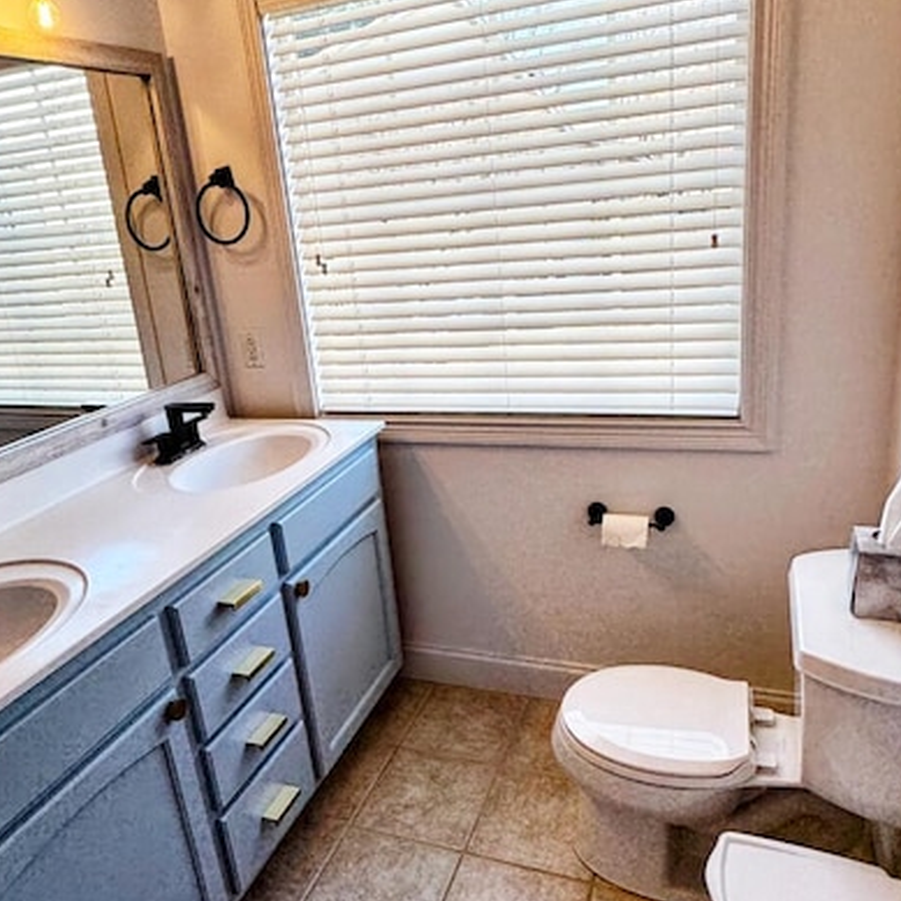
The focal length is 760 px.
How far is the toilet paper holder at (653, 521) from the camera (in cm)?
205.7
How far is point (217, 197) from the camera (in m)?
2.135
